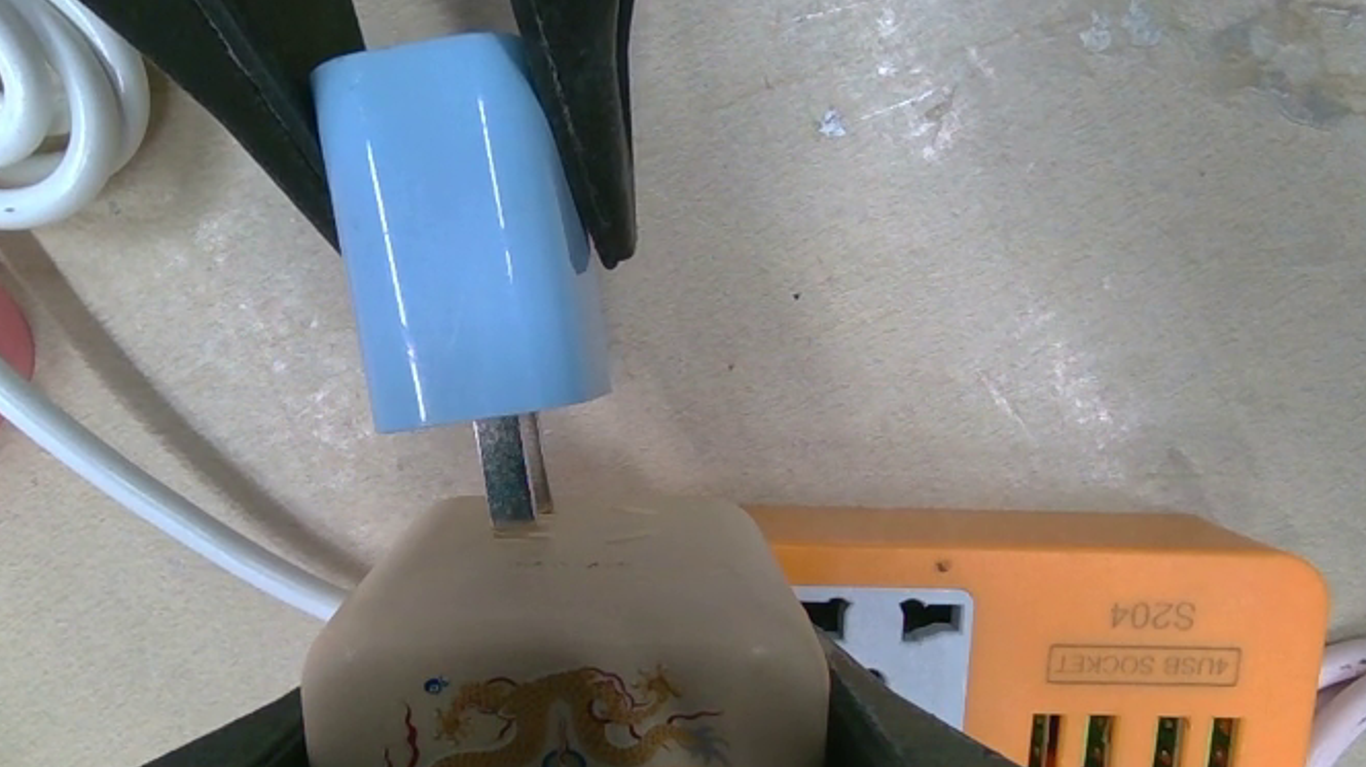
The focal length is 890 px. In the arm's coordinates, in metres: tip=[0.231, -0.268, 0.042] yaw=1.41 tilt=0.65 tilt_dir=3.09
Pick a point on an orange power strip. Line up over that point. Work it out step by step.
Orange power strip: pixel (1134, 624)
Spot straight below the gripper: (601, 637)
Offset right in the picture ≈ 0.091 m
Offset up in the picture ≈ 0.003 m
Picture right, in the arm's axes = (cos(yaw), sin(yaw)) = (cos(1.41), sin(1.41)) = (0.160, 0.987)
Picture up, in the arm's axes = (-sin(yaw), cos(yaw)) = (-0.987, 0.160)
Move = offset right × picture right + offset up × picture up = 0.091 × (0.160, 0.987) + 0.003 × (-0.987, 0.160) = (0.012, 0.090) m
New position = tip + move = (0.231, -0.268) + (0.012, 0.090) = (0.243, -0.178) m
Length of the move = √(0.012² + 0.090²) = 0.091 m
Lined up to begin with (within 0.02 m)? 0.091 ≥ 0.02, so no
